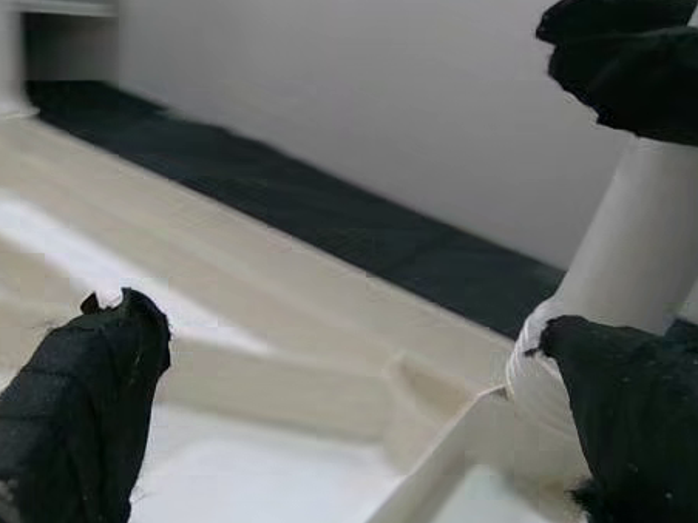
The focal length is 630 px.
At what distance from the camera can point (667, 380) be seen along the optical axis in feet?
0.254

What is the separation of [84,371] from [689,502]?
69 mm

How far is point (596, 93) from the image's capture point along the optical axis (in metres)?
0.184

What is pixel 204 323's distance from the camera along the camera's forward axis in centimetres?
32.7

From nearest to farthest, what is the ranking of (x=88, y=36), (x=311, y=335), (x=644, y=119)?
(x=644, y=119), (x=311, y=335), (x=88, y=36)

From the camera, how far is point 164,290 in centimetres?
34.8

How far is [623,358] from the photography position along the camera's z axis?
0.087 metres

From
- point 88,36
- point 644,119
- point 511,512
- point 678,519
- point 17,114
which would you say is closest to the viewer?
point 678,519

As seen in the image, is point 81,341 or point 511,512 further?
point 511,512

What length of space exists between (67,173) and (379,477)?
1.003 ft

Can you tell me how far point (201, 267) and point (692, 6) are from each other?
0.256 meters

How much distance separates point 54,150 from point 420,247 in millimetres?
290

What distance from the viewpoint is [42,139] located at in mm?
466

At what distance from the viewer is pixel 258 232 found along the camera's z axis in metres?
0.375

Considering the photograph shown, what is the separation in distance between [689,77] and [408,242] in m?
0.336

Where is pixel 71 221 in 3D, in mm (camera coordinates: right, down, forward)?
(-177, -26, 392)

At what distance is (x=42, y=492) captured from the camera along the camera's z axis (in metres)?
0.060

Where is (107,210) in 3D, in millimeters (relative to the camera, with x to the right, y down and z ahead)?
(-151, -32, 384)

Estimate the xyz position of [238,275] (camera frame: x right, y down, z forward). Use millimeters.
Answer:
(-61, 7, 342)

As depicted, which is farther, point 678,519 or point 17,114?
point 17,114

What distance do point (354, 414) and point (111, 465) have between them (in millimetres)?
207

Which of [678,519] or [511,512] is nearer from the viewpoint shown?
[678,519]

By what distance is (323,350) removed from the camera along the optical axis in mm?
315
